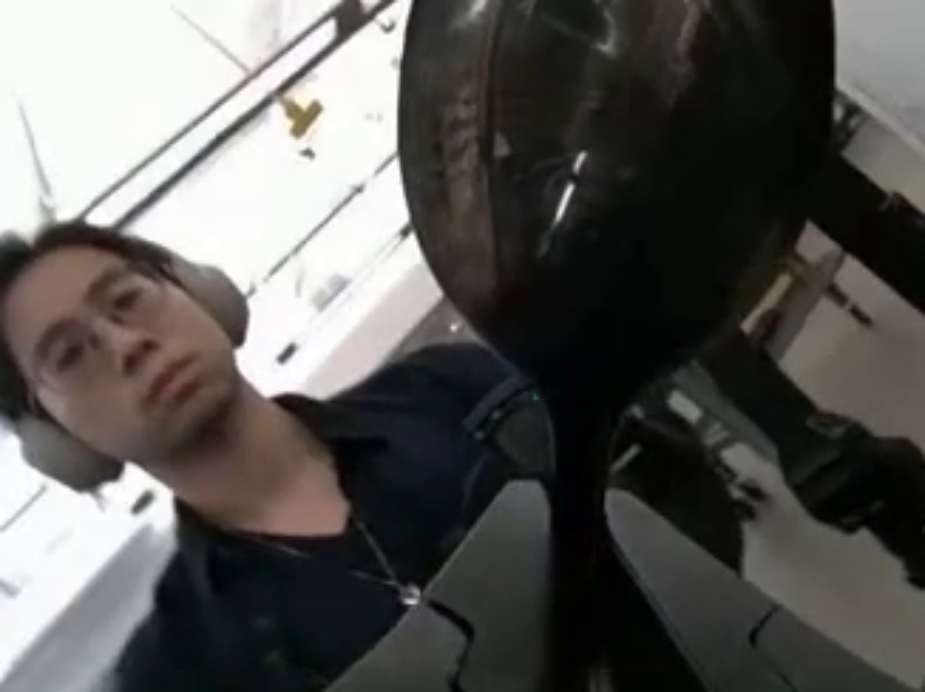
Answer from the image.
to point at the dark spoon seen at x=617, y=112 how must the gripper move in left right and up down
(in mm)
2mm right, 47mm up
